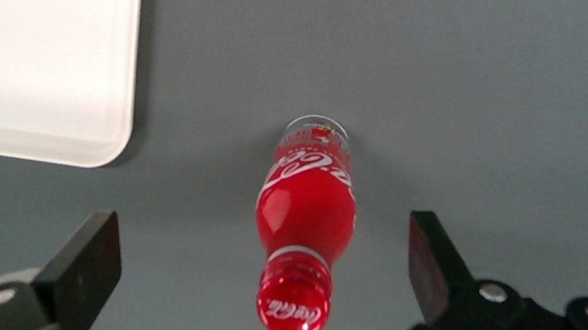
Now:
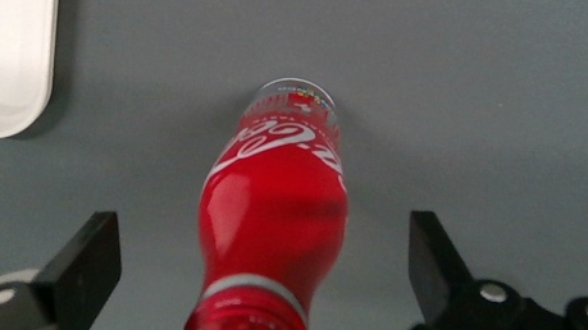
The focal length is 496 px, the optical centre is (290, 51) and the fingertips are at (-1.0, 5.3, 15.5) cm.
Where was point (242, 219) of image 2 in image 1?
[287, 216]
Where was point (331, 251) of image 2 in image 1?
[344, 238]
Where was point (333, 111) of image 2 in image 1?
[345, 140]
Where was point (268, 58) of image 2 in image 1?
[294, 100]
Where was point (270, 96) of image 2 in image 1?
[298, 131]
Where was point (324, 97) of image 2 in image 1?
[338, 129]
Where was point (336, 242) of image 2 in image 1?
[347, 233]
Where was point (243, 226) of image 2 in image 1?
[288, 220]
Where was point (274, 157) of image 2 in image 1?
[305, 177]
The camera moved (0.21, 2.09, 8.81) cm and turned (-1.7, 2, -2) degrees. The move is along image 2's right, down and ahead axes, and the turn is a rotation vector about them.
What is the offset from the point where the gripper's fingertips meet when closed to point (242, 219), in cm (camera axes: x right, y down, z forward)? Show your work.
In image 1: (287, 216)
Lens distortion: small
Corrected for the turn = (287, 216) rotated by (1.7, -2, 2) degrees = (264, 199)
Parallax in x = 264 - 242 = 22 px
Pixels from centre = 264 - 290 = -26 px
Depth = (focal length * move right - pixels from centre * move ahead) / parallax = (496 * 0.21 - (-26) * 8.81) / 22 = (104.16 - (-229.06)) / 22 = 333.22 / 22 = 15.1 cm
Right of the camera = (x - centre x) * depth / focal length = (242 - 290) * 15.1 / 496 = -1.5 cm
Down from the camera = (y - centre y) * depth / focal length = (219 - 51) * 15.1 / 496 = 5.1 cm
From the fingertips = (right, down, depth) - fingertips = (-1.5, 5.1, 15.1) - (-1.0, 5.3, 15.5) = (-0.5, -0.2, -0.4) cm
Would closing now pinch that exact spot? yes
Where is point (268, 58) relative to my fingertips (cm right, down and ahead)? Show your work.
In image 1: (294, 100)
Lens distortion: small
Corrected for the turn = (294, 100) rotated by (1.7, -2, 2) degrees = (275, 85)
Parallax in y = 85 - 58 = 27 px
Pixels from centre = 85 - 51 = 34 px
Depth = (focal length * move down - pixels from centre * move ahead) / parallax = (496 * 2.09 - 34 * 8.81) / 27 = (1036.64 - 299.54) / 27 = 737.1 / 27 = 27.3 cm
Right of the camera = (x - centre x) * depth / focal length = (268 - 290) * 27.3 / 496 = -1.2 cm
Down from the camera = (y - centre y) * depth / focal length = (58 - 51) * 27.3 / 496 = 0.4 cm
From the fingertips = (right, down, depth) - fingertips = (-1.2, 0.4, 27.3) - (-1.0, 5.3, 15.5) = (-0.2, -4.9, 11.8) cm
Would closing now pinch that exact spot? no
